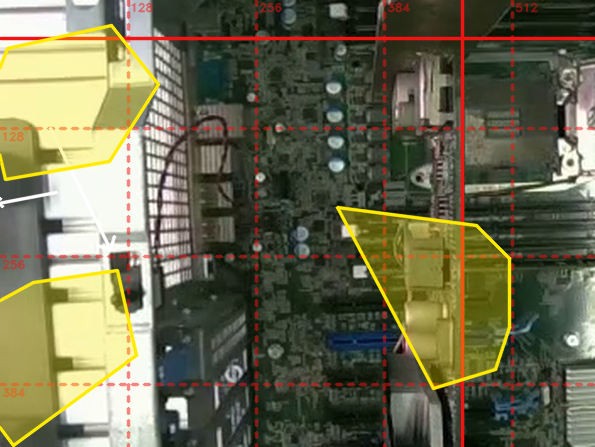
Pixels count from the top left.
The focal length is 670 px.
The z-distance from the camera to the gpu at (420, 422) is 12.6 centimeters.
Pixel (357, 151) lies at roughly 36.1 centimeters from the camera.
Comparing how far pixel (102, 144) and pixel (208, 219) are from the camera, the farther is pixel (208, 219).
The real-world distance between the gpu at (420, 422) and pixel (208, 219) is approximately 24.0 centimeters.
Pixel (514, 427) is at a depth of 35.3 centimeters.
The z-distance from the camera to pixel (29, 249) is 39.6 centimeters.
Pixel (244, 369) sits 34.9 centimeters from the camera.
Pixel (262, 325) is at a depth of 36.9 centimeters.
